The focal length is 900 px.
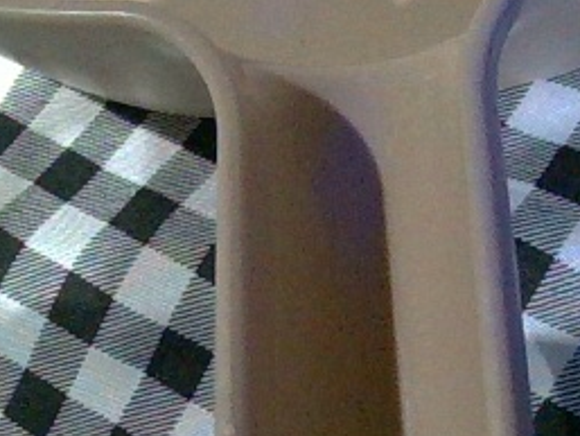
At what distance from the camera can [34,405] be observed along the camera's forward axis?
16.0 cm

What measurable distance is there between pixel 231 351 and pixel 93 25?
0.144ft

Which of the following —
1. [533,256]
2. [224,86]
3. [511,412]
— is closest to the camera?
[511,412]

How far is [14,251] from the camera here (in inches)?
6.57

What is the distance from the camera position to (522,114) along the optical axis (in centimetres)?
16.1

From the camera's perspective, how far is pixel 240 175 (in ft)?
0.302

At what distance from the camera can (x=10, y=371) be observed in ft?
0.532

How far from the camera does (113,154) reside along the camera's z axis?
174 millimetres

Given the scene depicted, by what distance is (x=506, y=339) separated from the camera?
7.7cm

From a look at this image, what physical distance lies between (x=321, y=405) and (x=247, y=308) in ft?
0.043

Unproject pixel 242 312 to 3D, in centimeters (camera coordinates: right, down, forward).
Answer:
(-0.4, 0.9, 8.4)

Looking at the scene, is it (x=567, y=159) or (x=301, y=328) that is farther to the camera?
(x=567, y=159)

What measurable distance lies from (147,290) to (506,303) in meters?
0.092

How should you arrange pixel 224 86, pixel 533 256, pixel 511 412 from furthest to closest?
pixel 533 256, pixel 224 86, pixel 511 412

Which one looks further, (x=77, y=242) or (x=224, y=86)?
(x=77, y=242)

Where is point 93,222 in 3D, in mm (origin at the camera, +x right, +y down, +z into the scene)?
(-36, 1, 166)

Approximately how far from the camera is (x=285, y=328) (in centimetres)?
8.9

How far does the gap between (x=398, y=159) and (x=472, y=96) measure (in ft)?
0.047

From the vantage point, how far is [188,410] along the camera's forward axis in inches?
6.05

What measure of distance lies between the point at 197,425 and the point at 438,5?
0.083m

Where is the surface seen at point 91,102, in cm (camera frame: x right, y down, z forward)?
(-4.0, -2.3, 18.4)

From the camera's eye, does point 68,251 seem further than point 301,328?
Yes
